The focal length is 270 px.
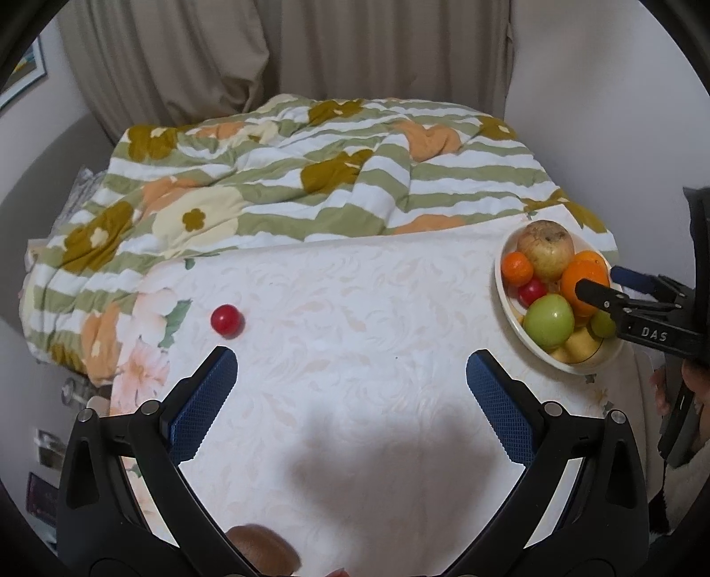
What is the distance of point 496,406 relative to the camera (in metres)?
0.076

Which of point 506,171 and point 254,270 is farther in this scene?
point 506,171

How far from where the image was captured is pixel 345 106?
0.991 metres

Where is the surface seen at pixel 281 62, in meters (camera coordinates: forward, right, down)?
(0.929, -0.324, -0.935)

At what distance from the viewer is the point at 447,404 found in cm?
21.2

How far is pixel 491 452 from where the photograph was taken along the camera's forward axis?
18.0 centimetres

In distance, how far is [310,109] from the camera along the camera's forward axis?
3.080 ft

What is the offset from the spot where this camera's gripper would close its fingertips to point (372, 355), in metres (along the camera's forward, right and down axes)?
(0.115, 0.018, 0.043)

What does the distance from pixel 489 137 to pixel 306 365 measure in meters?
0.966

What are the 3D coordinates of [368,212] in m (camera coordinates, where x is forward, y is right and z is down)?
(0.534, 0.030, -0.116)

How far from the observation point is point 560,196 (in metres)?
0.548

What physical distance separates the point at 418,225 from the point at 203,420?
1.748 ft

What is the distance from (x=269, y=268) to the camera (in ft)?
1.017

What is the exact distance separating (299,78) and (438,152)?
79.1 cm

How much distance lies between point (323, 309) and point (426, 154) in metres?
0.654

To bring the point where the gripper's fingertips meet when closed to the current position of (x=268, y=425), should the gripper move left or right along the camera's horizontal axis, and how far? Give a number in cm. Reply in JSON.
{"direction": "left", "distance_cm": 7.6}

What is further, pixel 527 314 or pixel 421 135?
pixel 421 135

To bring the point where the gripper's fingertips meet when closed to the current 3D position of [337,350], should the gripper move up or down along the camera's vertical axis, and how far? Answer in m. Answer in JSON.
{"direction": "down", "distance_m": 0.040}

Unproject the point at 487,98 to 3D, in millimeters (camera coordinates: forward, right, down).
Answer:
(1058, 681, -875)

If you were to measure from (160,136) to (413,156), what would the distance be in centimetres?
89.6

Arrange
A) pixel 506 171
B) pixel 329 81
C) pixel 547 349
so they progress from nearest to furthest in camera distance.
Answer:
pixel 547 349, pixel 506 171, pixel 329 81

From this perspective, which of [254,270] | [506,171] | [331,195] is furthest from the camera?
[506,171]

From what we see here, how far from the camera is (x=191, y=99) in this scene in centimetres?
91.2

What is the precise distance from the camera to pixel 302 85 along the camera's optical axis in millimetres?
1064

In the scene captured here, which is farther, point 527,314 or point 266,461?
point 527,314

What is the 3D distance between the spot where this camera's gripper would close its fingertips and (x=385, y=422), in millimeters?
125

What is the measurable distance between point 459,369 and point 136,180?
3.566ft
